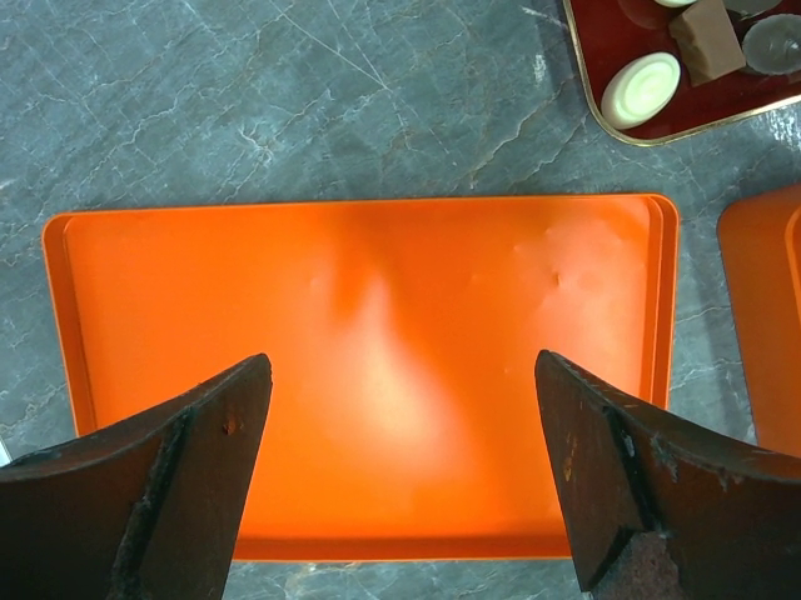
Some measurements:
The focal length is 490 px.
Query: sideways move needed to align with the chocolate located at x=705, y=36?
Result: Just about 13.4 centimeters to the right.
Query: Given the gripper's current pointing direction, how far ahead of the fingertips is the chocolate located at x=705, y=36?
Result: Looks like 14.7 centimeters.
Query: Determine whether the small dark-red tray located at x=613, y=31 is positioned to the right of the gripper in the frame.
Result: yep
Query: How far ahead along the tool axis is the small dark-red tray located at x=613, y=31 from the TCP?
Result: Looks like 16.6 centimeters.
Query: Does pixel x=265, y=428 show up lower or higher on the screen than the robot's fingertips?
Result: In the frame, pixel x=265, y=428 appears lower than the robot's fingertips.
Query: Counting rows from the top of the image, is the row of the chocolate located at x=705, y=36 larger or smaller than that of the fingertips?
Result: The row number is smaller for the chocolate located at x=705, y=36.
